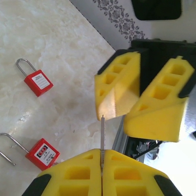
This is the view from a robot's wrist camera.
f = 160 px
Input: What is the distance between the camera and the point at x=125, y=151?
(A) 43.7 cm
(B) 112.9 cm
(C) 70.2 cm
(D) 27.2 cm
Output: (A)
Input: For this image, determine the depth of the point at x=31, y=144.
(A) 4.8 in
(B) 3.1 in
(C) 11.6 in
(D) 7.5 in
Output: (C)
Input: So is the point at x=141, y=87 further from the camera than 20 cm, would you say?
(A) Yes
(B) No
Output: (B)
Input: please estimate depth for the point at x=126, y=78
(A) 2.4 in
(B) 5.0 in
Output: (B)
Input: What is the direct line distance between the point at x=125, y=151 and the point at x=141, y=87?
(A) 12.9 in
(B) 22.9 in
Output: (A)
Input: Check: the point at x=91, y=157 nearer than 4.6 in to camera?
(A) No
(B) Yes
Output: (B)
